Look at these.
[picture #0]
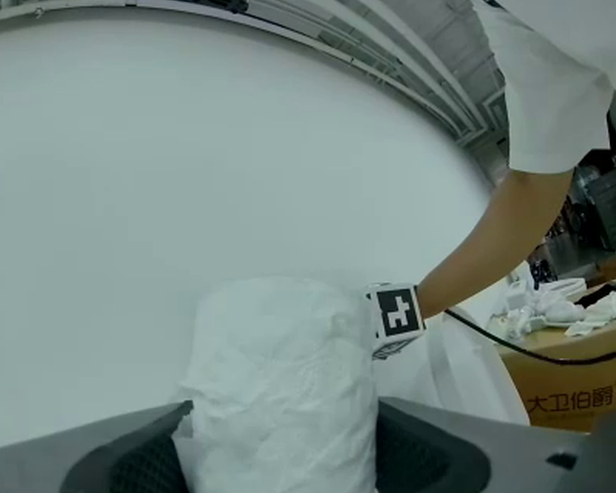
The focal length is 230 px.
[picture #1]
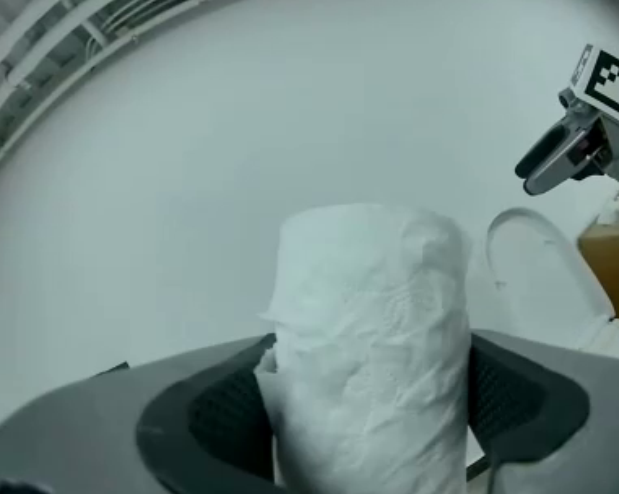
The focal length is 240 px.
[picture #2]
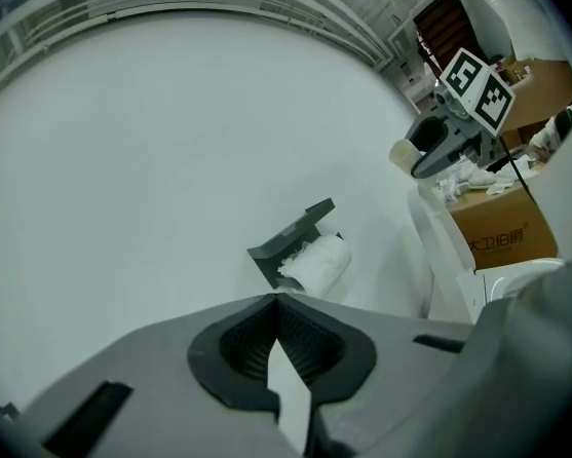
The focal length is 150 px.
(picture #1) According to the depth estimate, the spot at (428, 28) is 0.828 m from the camera.
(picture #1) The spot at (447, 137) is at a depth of 0.792 m.
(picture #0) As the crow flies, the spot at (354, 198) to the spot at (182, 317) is 0.619 m.
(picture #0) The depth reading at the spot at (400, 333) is 0.249 m.
